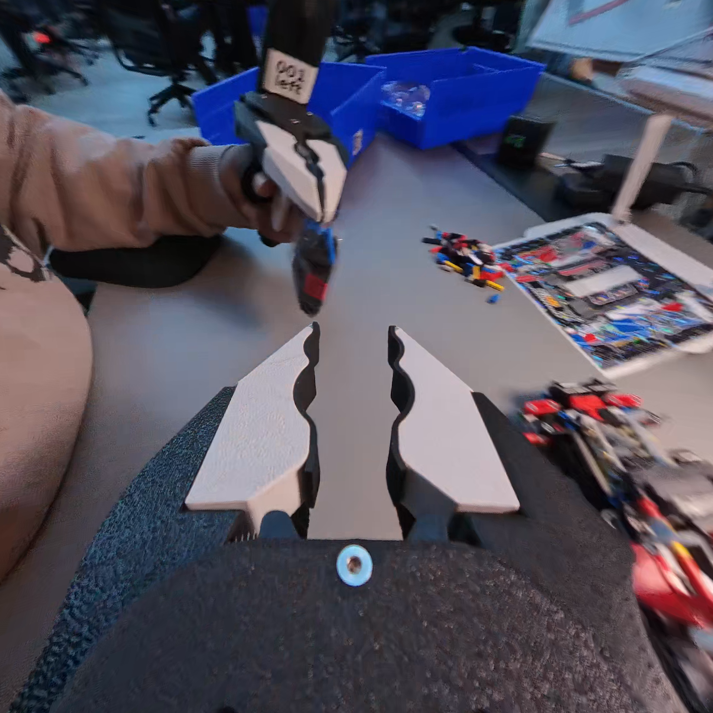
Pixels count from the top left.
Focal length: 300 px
Q: Of point [614, 183] and point [215, 171], which one is farther from the camera?
A: point [614, 183]
Q: Looking at this photo, would you say point [360, 272] is nearer to the camera than point [660, 635]?
A: nope
Q: How far off is point [614, 183] from point [301, 259]? Answer in millimetres.
A: 496 millimeters
Q: Kindly provide the distance between point [360, 272] and point [660, 635]. Answer in millimetres.
A: 349 millimeters
Q: What depth would a depth sensor at the camera report for point [117, 41]? Answer in millimetres.
A: 2163 millimeters
Q: Point [705, 587] — depth? Answer in millimetres.
A: 136 millimeters
Q: Find the depth of point [301, 259]. Answer in millimetres.
A: 200 millimeters
